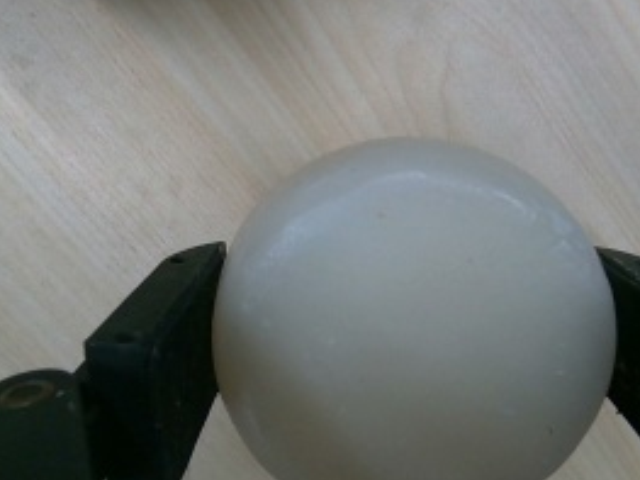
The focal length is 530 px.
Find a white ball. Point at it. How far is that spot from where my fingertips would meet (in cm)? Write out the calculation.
Where the fingertips would meet: pixel (398, 286), depth ≈ 11.2 cm
White ball: pixel (417, 315), depth ≈ 7.8 cm
Ahead = object depth - fingertip depth = 7.8 - 11.2 = -3.4 cm
Right of the fingertips ≈ 0.0 cm
Down from the fingertips ≈ 0.2 cm
Distance = sqrt(ahead^2 + right^2 + down^2) = sqrt((-3.4)^2 + 0.0^2 + 0.2^2) = 3.4 cm
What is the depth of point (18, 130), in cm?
14.6
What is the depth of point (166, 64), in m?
0.15
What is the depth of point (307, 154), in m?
0.15
